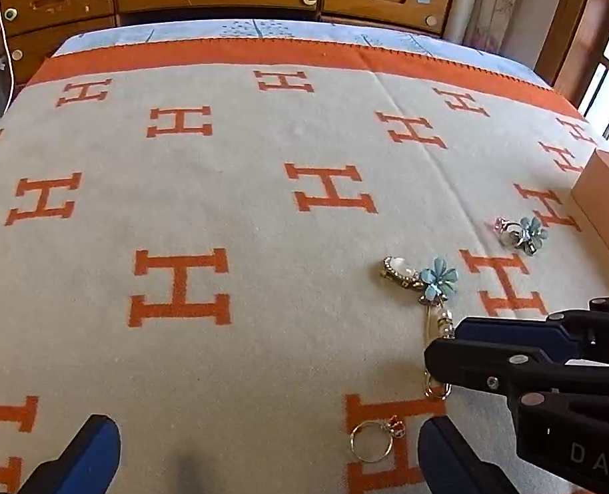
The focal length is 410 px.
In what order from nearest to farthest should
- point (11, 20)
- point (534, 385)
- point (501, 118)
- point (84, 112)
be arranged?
point (534, 385) → point (84, 112) → point (501, 118) → point (11, 20)

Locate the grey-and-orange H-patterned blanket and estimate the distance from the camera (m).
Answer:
(200, 206), 0.220 m

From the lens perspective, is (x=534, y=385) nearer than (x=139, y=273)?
Yes

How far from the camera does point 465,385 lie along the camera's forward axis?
142mm

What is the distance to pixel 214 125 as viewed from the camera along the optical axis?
0.910 feet

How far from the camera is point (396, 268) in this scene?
20.3 cm

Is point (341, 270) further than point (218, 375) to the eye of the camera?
Yes

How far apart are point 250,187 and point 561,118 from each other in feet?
1.350

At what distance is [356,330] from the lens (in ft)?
0.587

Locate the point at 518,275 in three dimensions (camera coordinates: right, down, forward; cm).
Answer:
(12.6, 1.3, 21.8)

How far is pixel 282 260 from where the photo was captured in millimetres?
201

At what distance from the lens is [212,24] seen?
450 millimetres

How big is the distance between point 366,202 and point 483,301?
0.087m

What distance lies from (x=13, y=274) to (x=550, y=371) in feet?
0.774

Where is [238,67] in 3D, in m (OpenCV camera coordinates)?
(-0.057, -0.168, 0.352)

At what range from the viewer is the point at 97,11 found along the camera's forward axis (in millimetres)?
806

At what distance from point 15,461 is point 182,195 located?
16.2 centimetres

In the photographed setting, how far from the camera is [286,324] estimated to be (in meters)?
0.176
